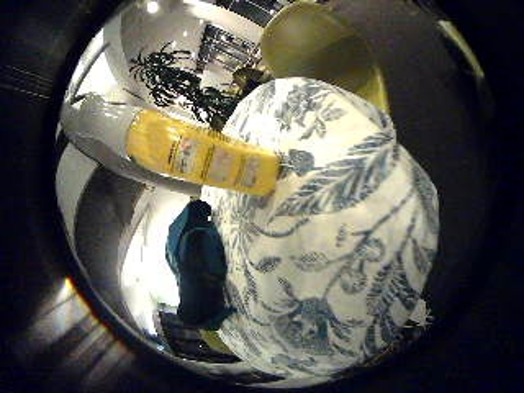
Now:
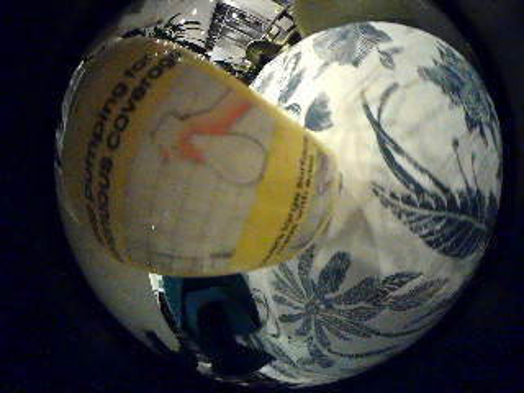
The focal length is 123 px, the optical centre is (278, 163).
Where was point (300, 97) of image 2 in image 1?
[244, 130]
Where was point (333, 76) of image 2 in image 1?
[254, 119]
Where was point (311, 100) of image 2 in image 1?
[246, 132]
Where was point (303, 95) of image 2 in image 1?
[245, 130]
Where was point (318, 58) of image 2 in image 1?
[254, 107]
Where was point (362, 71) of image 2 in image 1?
[260, 116]
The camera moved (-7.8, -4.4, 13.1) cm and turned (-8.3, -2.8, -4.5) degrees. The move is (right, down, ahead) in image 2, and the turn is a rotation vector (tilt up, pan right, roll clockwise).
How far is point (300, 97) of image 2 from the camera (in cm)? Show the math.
In image 1: (244, 130)
Lens distortion: too large to triangulate
Depth by eye: about 12.3 cm
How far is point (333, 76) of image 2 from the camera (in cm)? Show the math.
In image 1: (254, 119)
Lens distortion: too large to triangulate
Depth by eye: about 9.2 cm
